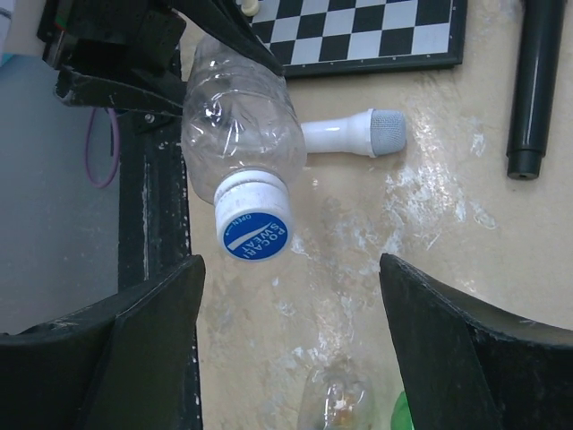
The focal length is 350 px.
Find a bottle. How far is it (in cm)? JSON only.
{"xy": [242, 134], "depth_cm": 14.9}
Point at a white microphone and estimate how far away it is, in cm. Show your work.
Location: (372, 133)
Edge pixels: (351, 116), (359, 154)
Apparent size = sqrt((359 - 351)**2 + (154 - 116)**2) = 39 px
True size ~ 3.9 cm
Depth = focal length * true size / apparent size = 350 * 3.9 / 39 = 35.0 cm
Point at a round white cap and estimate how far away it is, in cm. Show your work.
Location: (253, 215)
Edge pixels: (250, 171), (257, 261)
Apparent size = sqrt((257 - 250)**2 + (261 - 171)**2) = 90 px
True size ~ 3.5 cm
Depth = focal length * true size / apparent size = 350 * 3.5 / 90 = 13.6 cm
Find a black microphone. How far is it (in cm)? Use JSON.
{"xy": [542, 30], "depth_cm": 32.1}
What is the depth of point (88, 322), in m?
0.078
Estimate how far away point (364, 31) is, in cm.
40.3
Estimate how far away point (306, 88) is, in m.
0.438
